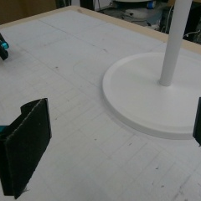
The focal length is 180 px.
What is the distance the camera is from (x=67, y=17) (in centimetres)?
58.7

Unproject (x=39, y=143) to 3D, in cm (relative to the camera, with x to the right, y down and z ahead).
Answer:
(-2.9, 2.0, 8.6)

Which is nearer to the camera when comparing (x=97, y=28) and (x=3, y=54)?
(x=3, y=54)

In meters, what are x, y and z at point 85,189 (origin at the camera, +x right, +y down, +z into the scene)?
(-0.016, 0.093, 0.190)

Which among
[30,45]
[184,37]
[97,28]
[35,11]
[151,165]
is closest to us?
[151,165]

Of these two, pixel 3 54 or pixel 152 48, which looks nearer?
pixel 3 54

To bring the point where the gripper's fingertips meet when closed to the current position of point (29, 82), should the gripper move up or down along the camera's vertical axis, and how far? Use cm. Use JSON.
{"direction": "up", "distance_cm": 3.9}

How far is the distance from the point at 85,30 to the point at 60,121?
33.0 cm

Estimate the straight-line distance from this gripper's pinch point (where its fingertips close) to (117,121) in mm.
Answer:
146

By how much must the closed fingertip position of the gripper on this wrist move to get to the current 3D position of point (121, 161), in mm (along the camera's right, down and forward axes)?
(14, 64, 99)

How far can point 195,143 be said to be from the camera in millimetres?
223

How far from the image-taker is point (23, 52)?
42.4 cm

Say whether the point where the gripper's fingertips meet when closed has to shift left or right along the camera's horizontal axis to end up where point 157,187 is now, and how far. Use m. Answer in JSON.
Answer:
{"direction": "right", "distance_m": 0.049}

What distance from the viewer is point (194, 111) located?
24.8cm

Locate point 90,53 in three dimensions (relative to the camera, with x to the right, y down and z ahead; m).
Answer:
(-0.021, -0.105, 0.406)

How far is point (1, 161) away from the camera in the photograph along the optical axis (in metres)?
0.063

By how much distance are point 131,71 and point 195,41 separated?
154.5 cm

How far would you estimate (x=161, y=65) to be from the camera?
337 millimetres

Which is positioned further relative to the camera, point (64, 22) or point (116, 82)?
point (64, 22)

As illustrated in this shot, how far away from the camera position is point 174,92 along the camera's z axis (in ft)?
0.916

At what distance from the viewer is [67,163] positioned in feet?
0.697

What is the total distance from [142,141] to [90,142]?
0.215 ft

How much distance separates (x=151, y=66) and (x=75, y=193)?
0.248m

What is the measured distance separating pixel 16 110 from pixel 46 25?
355mm

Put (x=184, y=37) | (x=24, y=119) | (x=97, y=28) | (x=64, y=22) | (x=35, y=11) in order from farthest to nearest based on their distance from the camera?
(x=35, y=11) > (x=184, y=37) > (x=64, y=22) > (x=97, y=28) > (x=24, y=119)

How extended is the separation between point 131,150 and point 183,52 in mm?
279

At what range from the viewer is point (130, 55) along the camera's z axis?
368mm
